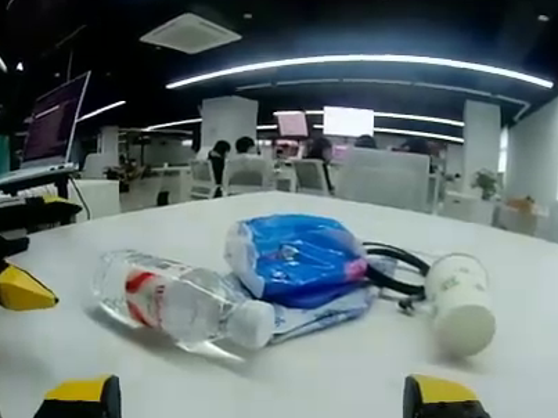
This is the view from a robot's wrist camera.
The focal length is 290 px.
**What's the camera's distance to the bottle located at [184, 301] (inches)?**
7.9

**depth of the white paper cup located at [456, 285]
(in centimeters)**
20.3

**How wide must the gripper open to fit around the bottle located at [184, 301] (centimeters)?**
5.6

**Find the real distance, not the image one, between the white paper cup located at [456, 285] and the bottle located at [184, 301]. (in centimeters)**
21.7

